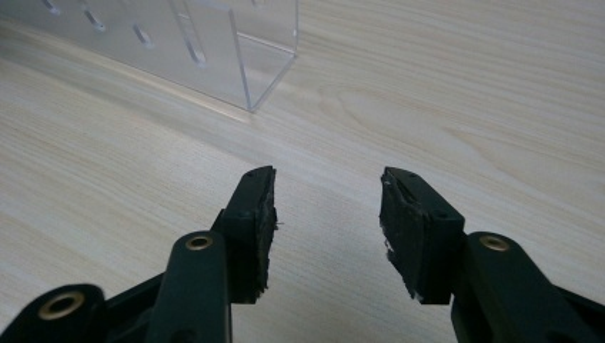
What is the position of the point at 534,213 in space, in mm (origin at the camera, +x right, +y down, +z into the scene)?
(120, 22, 158)

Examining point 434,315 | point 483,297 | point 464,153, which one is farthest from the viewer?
point 464,153

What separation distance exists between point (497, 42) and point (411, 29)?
0.06 m

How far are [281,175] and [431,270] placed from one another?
10.6cm

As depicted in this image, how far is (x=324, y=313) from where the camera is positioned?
0.436 feet

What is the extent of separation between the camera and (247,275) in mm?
75

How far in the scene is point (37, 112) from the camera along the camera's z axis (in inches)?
7.50

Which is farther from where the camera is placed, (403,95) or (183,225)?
(403,95)

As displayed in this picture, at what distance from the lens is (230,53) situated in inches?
6.04

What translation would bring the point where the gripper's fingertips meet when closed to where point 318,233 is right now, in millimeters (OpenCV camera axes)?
(-1, 24, 39)

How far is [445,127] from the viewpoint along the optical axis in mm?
187

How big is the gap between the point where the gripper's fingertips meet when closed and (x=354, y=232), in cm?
4.9

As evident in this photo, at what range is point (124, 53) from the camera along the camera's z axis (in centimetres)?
20.3

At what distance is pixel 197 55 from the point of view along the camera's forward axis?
167mm

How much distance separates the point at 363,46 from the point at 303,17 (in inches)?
2.19

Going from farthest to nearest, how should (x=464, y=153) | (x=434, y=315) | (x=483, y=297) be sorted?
(x=464, y=153), (x=434, y=315), (x=483, y=297)

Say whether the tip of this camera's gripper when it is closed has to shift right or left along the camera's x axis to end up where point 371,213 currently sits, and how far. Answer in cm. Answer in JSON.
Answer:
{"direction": "right", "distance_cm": 2.7}

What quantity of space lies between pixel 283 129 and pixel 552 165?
155 mm

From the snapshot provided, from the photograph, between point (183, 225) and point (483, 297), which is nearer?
point (483, 297)

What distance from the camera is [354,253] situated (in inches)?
5.78

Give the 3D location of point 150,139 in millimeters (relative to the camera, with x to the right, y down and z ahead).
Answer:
(-88, -19, 181)

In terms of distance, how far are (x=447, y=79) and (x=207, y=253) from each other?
20.3 centimetres

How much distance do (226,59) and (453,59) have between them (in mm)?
161

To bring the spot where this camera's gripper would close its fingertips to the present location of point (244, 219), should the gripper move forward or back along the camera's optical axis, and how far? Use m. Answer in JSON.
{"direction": "back", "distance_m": 0.040}

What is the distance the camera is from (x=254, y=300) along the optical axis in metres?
0.08

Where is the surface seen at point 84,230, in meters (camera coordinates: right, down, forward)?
(-0.106, 0.029, 0.151)
